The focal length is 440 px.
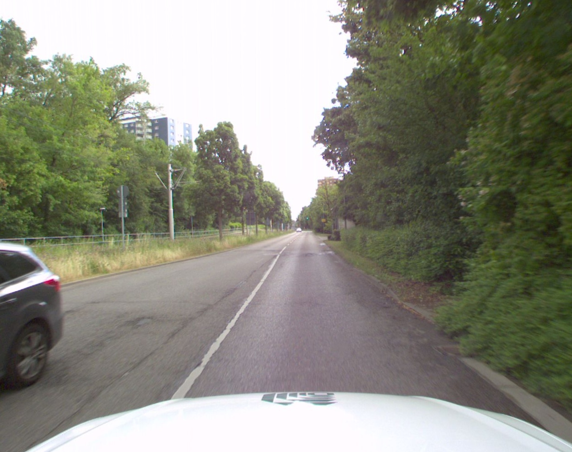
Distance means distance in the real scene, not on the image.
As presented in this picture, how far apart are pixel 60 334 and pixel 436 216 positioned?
842 cm

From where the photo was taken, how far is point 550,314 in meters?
4.43

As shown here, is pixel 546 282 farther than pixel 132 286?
No

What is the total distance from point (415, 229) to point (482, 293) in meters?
4.51

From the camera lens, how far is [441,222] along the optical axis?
1024cm

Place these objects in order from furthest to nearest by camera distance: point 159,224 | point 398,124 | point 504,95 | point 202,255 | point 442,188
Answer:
point 159,224, point 202,255, point 398,124, point 442,188, point 504,95

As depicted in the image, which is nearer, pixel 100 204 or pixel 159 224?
pixel 100 204

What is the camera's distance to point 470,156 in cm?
647

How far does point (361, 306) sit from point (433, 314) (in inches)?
59.8

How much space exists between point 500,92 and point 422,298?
4629 millimetres

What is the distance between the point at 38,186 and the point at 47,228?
6.29 m

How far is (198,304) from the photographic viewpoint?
29.9 feet

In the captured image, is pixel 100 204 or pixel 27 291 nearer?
pixel 27 291

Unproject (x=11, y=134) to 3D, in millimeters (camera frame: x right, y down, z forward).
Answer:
(-20381, -6685, 33167)

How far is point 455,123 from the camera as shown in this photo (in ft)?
35.7

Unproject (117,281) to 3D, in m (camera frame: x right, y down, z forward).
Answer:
(-5.01, 1.63, 13.28)

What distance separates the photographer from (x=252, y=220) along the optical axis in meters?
55.5

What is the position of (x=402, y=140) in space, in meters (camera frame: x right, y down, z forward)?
(3.40, -2.46, 12.88)

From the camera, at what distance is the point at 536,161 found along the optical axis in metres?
5.47

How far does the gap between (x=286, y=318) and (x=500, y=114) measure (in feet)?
14.7

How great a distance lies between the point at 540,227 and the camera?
17.5 feet

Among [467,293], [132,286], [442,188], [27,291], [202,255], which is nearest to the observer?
[27,291]

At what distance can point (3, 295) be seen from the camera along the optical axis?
420cm
